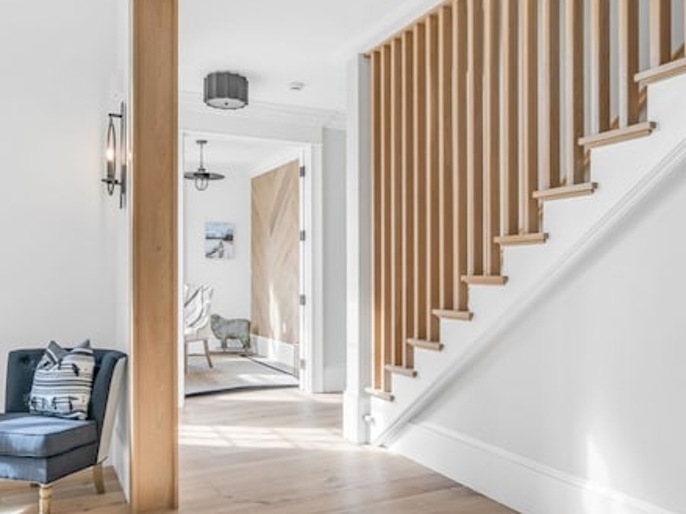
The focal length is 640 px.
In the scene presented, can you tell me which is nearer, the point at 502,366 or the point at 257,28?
the point at 502,366

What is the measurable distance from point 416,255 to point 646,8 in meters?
1.60

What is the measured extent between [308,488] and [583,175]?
196cm

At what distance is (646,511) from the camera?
235 cm

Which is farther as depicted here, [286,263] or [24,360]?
[286,263]

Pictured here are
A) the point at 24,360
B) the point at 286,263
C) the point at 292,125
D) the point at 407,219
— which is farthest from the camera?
the point at 286,263

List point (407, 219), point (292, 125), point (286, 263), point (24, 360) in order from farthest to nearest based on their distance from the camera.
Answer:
1. point (286, 263)
2. point (292, 125)
3. point (407, 219)
4. point (24, 360)

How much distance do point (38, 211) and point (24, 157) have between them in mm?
296

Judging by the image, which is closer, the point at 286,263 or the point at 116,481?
the point at 116,481

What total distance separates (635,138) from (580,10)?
0.76 meters

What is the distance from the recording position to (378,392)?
12.6 ft

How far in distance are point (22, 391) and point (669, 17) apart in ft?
10.4

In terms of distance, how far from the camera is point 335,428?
4.38 m

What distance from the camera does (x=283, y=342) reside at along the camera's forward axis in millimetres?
7698

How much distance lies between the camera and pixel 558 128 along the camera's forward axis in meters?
2.88

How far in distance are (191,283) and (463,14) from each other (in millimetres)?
5953

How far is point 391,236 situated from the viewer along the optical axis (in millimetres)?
3950

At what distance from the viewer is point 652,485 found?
7.72 feet

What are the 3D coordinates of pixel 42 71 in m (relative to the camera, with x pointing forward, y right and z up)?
(3.41, -1.62, 1.00)

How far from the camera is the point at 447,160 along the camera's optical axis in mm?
3517

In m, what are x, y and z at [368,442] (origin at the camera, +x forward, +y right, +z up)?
(4.00, 0.16, -1.18)

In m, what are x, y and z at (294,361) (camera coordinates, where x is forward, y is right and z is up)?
(7.28, -0.56, -1.21)

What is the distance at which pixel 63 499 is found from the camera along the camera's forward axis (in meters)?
2.91
